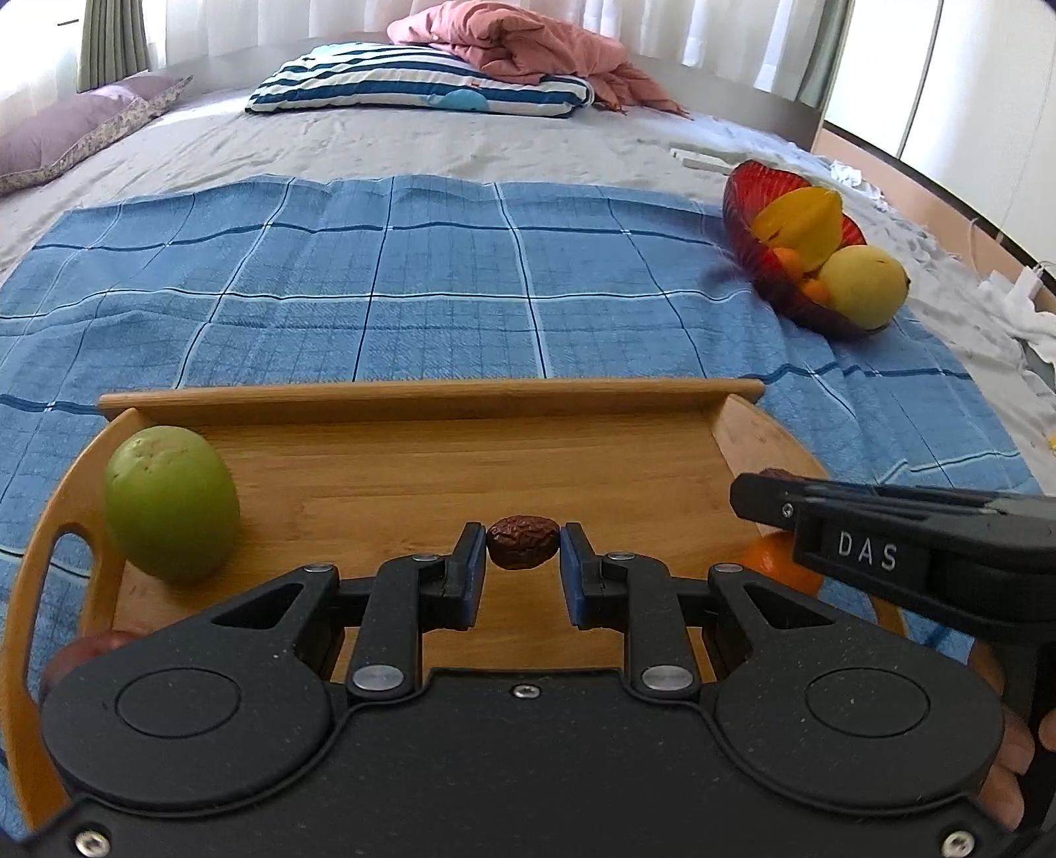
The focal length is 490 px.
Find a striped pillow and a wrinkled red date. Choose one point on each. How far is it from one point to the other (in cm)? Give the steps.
Striped pillow: at (410, 90), depth: about 76.5 cm
Wrinkled red date: at (524, 542), depth: about 14.7 cm
Difference in the image plane: about 69.1 cm
Depth difference = 76.5 - 14.7 = 61.8 cm
Distance = sqrt(difference in the image plane^2 + depth difference^2) = sqrt(69.1^2 + 61.8^2) = 92.7 cm
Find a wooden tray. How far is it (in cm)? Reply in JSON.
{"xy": [429, 399], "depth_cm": 23.0}
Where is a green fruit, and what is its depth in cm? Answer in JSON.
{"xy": [170, 501], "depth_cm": 13.4}
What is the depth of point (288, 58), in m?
1.029
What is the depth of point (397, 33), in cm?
88.8
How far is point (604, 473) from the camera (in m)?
0.229
